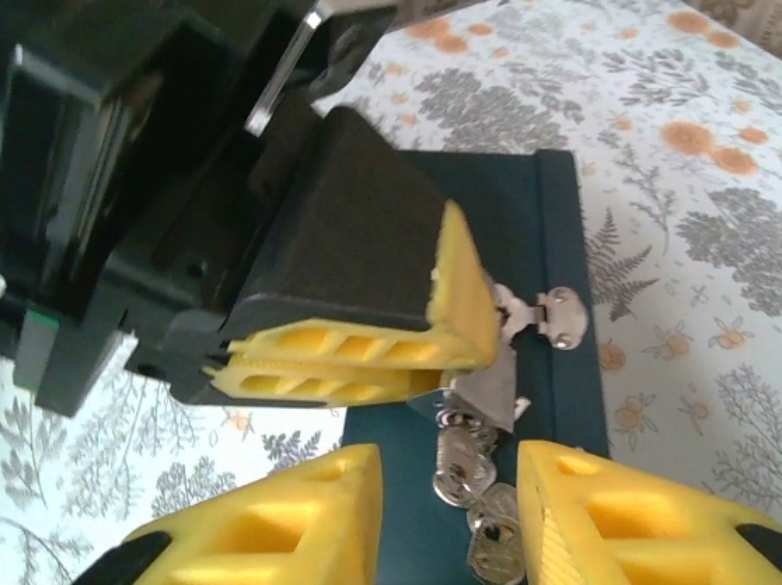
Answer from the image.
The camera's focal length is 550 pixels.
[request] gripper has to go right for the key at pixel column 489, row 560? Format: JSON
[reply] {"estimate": true}
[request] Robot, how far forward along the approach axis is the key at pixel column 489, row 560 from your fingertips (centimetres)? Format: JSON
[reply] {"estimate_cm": 1.8}
